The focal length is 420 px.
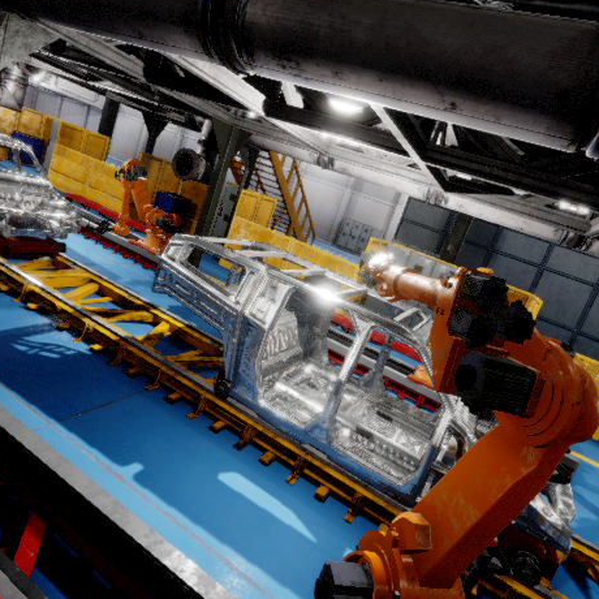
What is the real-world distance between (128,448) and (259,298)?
180 cm

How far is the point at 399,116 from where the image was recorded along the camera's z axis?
320 centimetres

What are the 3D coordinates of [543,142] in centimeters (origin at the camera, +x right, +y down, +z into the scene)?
(108, -70, 175)

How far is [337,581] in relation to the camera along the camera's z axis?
1839 mm

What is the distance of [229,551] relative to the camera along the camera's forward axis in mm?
3271

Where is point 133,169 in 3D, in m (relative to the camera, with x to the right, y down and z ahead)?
(-3.30, -2.62, 8.38)

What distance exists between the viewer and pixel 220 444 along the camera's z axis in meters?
4.42

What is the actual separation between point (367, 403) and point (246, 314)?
7.42 feet

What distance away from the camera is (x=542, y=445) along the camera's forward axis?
150 cm

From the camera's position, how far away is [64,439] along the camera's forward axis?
3.82 metres

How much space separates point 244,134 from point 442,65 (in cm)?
628

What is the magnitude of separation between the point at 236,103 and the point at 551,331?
15666 millimetres

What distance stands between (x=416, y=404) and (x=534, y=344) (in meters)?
5.71

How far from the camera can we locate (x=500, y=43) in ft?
5.21

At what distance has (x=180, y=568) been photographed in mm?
2586

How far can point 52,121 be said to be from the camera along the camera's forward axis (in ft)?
58.3

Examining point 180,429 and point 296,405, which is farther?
point 296,405

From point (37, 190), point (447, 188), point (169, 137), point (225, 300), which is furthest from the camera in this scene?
point (169, 137)

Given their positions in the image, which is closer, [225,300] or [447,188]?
[225,300]

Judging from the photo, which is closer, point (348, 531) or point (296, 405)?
point (348, 531)

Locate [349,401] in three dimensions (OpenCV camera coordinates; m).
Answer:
(0.68, 1.33, 5.55)

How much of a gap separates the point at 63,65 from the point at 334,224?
73.0 ft

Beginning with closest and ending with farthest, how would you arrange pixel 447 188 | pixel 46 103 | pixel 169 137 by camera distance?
pixel 447 188, pixel 169 137, pixel 46 103
